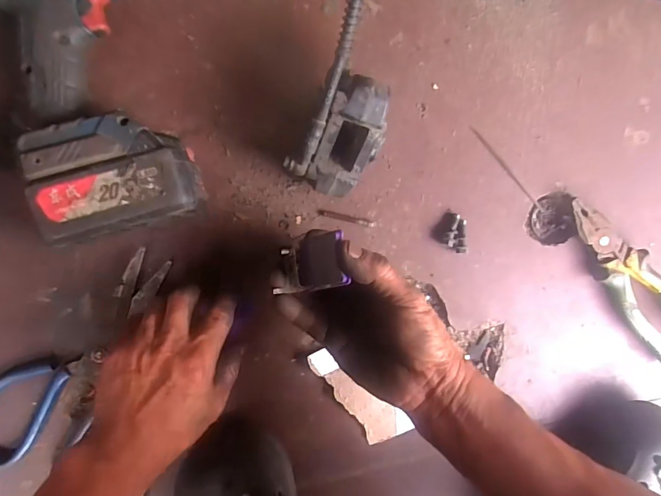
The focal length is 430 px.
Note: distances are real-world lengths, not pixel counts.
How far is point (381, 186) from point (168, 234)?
0.194m

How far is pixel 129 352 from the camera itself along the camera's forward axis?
11.70 inches

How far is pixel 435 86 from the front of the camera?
38.5cm

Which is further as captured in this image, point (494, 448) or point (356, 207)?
point (356, 207)

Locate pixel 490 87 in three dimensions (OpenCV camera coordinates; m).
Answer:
(0.147, -0.147, 0.389)

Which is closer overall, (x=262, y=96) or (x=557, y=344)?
(x=262, y=96)

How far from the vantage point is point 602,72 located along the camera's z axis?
15.73 inches

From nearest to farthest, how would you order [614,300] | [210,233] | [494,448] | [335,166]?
[494,448] < [335,166] < [210,233] < [614,300]

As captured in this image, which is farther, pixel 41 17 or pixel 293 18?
pixel 293 18

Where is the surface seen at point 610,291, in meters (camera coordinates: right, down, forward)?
(0.270, 0.042, 0.411)

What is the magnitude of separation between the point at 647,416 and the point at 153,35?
0.570 m

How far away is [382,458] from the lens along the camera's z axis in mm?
413

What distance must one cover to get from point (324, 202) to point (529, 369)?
10.24 inches

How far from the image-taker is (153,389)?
0.945 feet

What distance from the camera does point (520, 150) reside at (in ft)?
1.305

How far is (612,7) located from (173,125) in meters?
0.414

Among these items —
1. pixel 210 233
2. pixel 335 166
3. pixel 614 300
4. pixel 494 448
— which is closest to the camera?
pixel 494 448

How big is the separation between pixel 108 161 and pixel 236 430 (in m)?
0.240

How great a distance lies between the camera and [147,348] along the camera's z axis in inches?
11.68

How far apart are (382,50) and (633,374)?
40.6cm

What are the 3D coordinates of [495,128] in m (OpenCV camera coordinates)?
(0.152, -0.110, 0.393)

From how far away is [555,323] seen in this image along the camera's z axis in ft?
1.381

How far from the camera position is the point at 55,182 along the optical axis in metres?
0.290
